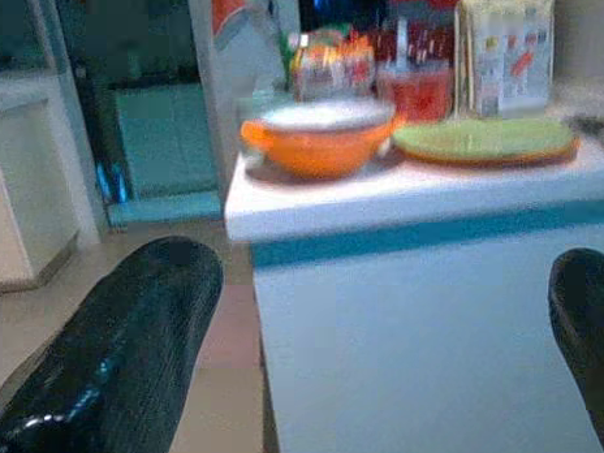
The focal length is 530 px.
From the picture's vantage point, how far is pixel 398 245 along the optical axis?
1.808ft

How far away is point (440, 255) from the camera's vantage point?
0.56 metres

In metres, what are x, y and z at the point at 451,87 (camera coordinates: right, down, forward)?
(0.240, -0.223, 0.830)

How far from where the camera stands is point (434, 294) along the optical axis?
0.57 m

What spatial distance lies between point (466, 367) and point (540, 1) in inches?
22.77

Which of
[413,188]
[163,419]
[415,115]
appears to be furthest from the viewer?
[415,115]

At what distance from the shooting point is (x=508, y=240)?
1.826ft

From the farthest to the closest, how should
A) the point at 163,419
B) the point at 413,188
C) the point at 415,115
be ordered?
the point at 415,115 > the point at 413,188 > the point at 163,419

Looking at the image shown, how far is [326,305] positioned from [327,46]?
1.729 ft

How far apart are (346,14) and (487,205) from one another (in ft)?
2.06

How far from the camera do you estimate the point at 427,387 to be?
622mm

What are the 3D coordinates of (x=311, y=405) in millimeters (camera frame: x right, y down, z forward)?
(12, 210, 620)

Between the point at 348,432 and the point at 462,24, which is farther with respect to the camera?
the point at 462,24

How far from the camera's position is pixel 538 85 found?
83.6 cm

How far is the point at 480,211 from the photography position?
538mm

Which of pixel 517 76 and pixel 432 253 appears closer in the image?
pixel 432 253

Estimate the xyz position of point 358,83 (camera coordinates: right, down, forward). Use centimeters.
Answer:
(9.8, -24.5, 90.2)

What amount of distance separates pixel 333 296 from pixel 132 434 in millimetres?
504

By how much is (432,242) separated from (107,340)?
51.1cm

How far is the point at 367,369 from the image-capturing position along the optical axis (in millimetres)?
606

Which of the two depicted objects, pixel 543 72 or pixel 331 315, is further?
pixel 543 72

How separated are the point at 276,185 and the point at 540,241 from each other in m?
0.30

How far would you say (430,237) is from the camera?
550 mm
